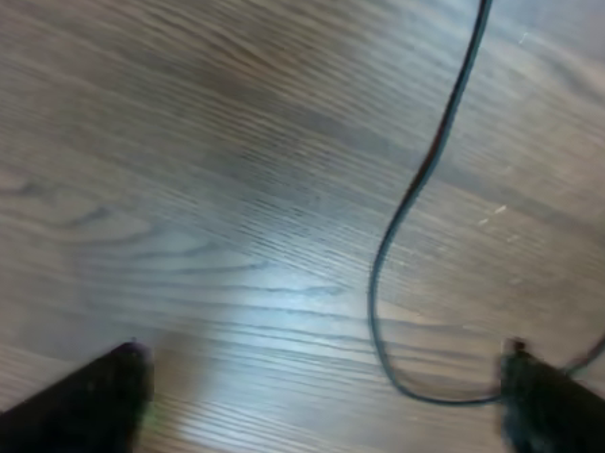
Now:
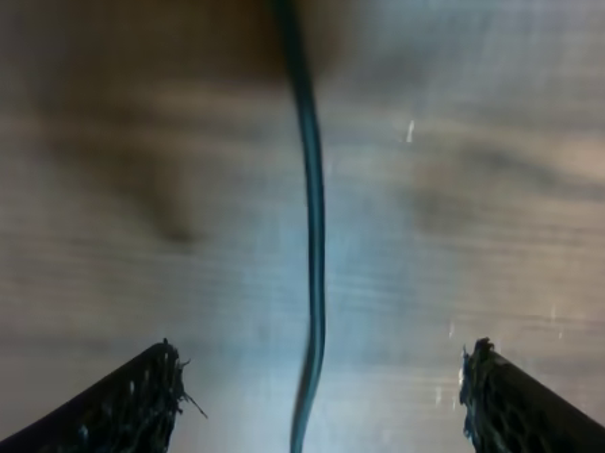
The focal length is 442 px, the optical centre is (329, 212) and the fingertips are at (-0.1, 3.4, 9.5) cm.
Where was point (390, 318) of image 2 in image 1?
[478, 152]
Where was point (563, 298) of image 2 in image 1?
[569, 166]
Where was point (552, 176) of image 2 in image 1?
[581, 83]
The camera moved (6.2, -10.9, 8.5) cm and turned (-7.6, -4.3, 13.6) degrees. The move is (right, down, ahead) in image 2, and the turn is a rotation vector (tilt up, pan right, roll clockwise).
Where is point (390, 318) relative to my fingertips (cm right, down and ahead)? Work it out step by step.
In image 1: (478, 152)
Lens distortion: small
Without the rotation = (478, 152) rotated by (7.6, 4.3, -13.6) degrees = (495, 49)
Disparity in y = 49 - 318 = -269 px
Pixels from centre = 49 - 212 = -163 px
Depth = (focal length · move down - pixels from centre · move ahead) / disparity = (442 · (-10.9) - (-163) · 8.5) / (-269) = (-4817.8 - (-1385.5)) / (-269) = -3432.3 / (-269) = 12.8 cm
Right of the camera = (x - centre x) · depth / focal length = (390 - 329) · 12.8 / 442 = 1.8 cm
Down from the camera = (y - centre y) · depth / focal length = (318 - 212) · 12.8 / 442 = 3.1 cm
From the fingertips = (right, down, depth) - fingertips = (1.8, 3.1, 12.8) - (-0.1, 3.4, 9.5) = (1.9, -0.3, 3.3) cm
Between the fingers? no
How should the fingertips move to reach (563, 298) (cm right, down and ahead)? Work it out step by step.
In image 1: (569, 166)
Lens distortion: small
Without the rotation = (569, 166) rotated by (7.6, 4.3, -13.6) degrees = (596, 38)
Disparity in y = 38 - 298 = -260 px
Pixels from centre = 38 - 212 = -174 px
Depth = (focal length · move down - pixels from centre · move ahead) / disparity = (442 · (-10.9) - (-174) · 8.5) / (-260) = (-4817.8 - (-1479)) / (-260) = -3338.8 / (-260) = 12.8 cm
Right of the camera = (x - centre x) · depth / focal length = (563 - 329) · 12.8 / 442 = 6.8 cm
Down from the camera = (y - centre y) · depth / focal length = (298 - 212) · 12.8 / 442 = 2.5 cm
From the fingertips = (right, down, depth) - fingertips = (6.8, 2.5, 12.8) - (-0.1, 3.4, 9.5) = (6.9, -0.9, 3.3) cm
Between the fingers? no
